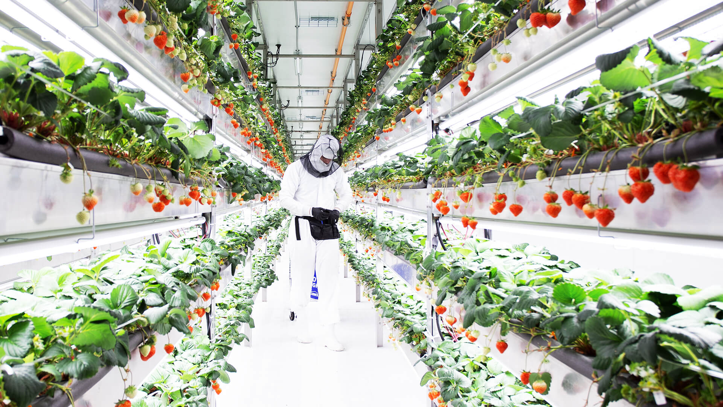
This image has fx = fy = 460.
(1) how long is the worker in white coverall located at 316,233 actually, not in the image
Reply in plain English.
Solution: About 1.67 meters, I think.
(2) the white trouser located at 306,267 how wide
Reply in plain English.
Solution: 0.40 meters wide.
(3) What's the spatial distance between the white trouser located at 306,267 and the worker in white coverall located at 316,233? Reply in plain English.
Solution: 0.32 meters or so.
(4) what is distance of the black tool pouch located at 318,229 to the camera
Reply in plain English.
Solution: Close to 3.66 meters.
